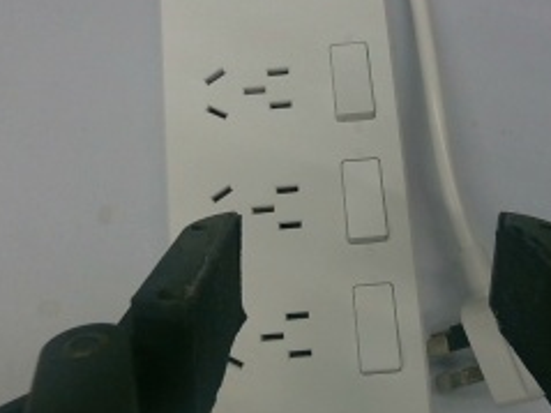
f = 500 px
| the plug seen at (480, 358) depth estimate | 16 centimeters |
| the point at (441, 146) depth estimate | 18 centimeters |
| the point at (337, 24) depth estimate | 19 centimeters |
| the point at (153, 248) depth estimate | 21 centimeters |
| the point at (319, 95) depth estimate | 18 centimeters |
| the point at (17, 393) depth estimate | 20 centimeters |
